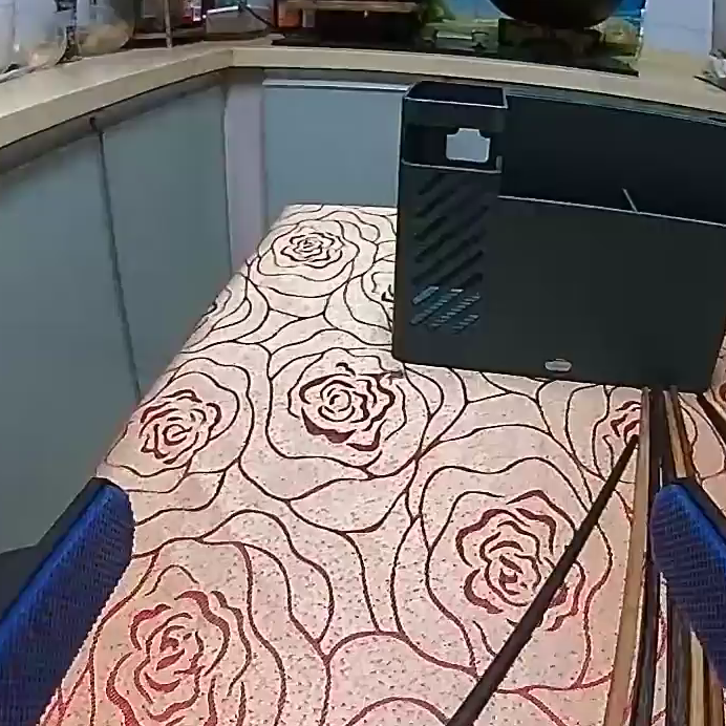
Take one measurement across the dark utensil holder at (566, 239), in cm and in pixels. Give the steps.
Real size: about 16.7 cm
Edges: (553, 376), (586, 103)
Apparent size = sqrt((586 - 553)^2 + (376 - 103)^2) = 275 px
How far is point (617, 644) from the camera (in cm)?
22.0
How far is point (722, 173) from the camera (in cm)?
35.4
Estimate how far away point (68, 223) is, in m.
0.790
